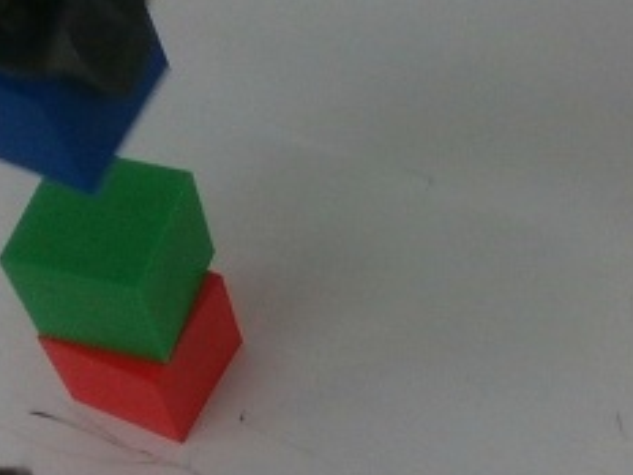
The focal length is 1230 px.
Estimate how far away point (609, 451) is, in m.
0.46
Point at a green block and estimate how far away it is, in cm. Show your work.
Location: (105, 260)
Edges: (15, 230), (204, 274)
Apparent size = sqrt((204 - 15)^2 + (274 - 230)^2) = 194 px
Physical size ≈ 6.8 cm
Distance from the camera = focal length * physical size / apparent size = 1230 * 6.8 / 194 = 43.1 cm
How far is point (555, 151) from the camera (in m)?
0.55
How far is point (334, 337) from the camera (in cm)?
50.2
